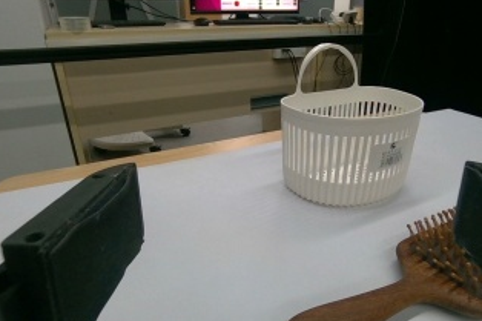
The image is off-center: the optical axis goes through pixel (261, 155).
With the camera at the origin and axes x right, y down, z forward, what are the coordinates of the hairbrush in mm? 126, 87, 229
